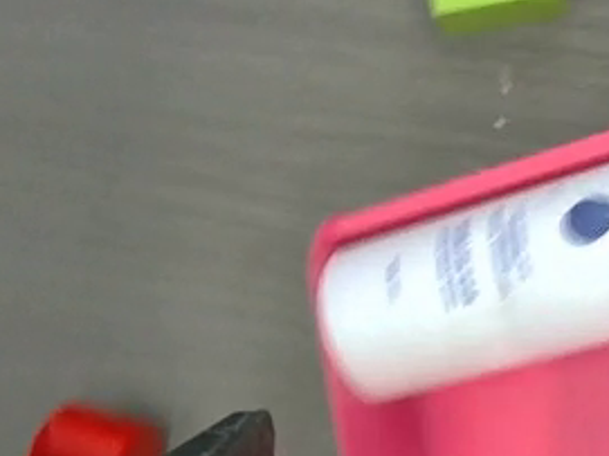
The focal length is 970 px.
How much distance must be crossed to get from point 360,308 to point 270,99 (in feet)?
0.566

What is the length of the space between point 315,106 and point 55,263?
0.120 m

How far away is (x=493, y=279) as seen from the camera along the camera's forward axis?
0.747 feet

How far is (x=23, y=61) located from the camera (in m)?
0.433

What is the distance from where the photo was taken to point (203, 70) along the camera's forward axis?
1.347 feet

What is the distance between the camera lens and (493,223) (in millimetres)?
233

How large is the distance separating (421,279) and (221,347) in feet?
0.530

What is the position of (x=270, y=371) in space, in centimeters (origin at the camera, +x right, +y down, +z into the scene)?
(-1.2, 5.5, 37.7)

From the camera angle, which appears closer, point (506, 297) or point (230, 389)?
point (506, 297)

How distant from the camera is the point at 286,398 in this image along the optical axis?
1.223 feet

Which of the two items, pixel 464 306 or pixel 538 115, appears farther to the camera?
pixel 538 115

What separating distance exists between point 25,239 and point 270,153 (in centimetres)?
10.4

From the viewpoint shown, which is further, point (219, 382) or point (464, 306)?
point (219, 382)

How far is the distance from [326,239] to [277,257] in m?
0.119

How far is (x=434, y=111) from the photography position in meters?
0.381

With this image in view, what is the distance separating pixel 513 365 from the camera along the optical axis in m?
0.236

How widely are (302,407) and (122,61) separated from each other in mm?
159

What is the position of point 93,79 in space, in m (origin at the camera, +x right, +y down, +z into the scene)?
(-0.082, -0.059, 0.423)

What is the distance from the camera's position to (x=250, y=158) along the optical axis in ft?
1.303

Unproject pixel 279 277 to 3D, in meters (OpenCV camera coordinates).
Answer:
(-0.008, 0.019, 0.384)

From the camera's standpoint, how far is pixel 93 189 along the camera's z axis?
412mm
